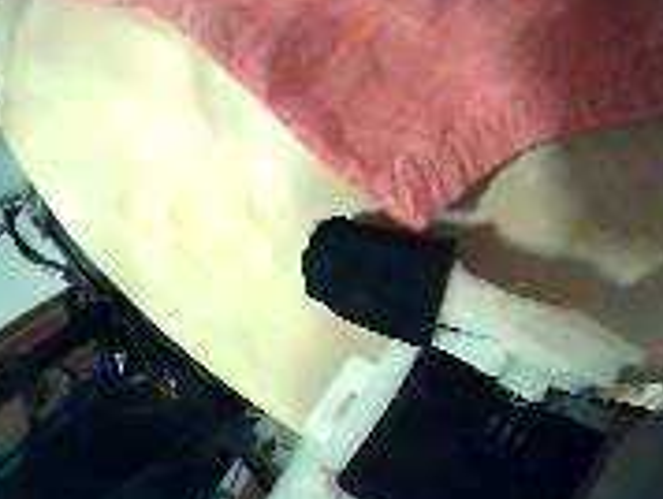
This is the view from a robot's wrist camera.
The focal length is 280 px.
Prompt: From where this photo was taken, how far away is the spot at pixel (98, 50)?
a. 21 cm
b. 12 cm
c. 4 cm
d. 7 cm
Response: d. 7 cm

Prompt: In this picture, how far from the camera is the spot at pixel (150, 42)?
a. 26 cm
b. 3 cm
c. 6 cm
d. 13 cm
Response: c. 6 cm

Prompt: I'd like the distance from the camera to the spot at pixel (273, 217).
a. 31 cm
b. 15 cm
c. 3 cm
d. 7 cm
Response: d. 7 cm

